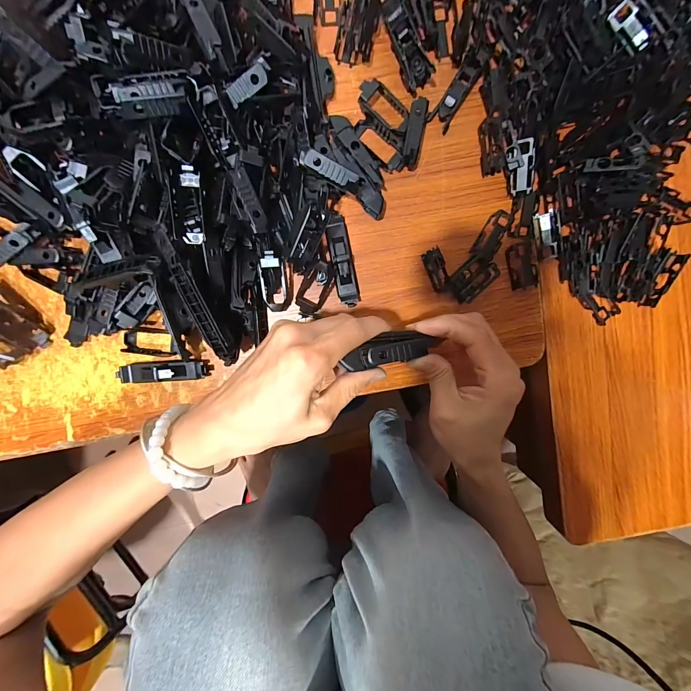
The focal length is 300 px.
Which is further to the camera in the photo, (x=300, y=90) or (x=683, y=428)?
(x=683, y=428)

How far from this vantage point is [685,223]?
0.27 m

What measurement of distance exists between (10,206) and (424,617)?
16.08 inches

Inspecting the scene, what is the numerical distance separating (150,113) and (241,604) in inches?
12.17

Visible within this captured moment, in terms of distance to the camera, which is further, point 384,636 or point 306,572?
point 306,572

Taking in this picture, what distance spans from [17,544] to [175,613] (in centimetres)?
10.6

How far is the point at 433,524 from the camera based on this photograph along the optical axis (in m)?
0.20

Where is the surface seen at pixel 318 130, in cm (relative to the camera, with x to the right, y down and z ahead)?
(-2.2, -17.3, 24.1)

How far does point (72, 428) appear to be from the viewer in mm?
287

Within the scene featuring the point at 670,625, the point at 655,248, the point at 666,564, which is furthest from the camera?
the point at 666,564

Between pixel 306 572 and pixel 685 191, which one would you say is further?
pixel 685 191

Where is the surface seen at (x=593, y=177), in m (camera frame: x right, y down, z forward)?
(0.206, -0.140, 0.248)

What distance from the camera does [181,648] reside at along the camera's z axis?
15.1cm

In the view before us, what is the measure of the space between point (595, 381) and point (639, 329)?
62mm

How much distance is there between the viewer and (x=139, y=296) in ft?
0.82

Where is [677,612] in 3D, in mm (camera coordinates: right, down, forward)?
(485, 389, 439)

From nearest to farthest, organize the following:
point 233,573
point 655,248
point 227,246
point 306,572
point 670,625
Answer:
point 233,573
point 306,572
point 227,246
point 655,248
point 670,625

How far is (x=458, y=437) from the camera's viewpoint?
21.0 cm

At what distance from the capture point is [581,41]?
22.3 cm

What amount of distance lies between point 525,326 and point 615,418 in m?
0.13

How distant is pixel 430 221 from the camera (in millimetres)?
268

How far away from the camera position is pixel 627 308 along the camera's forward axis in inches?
11.00

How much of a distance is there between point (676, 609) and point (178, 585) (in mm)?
692
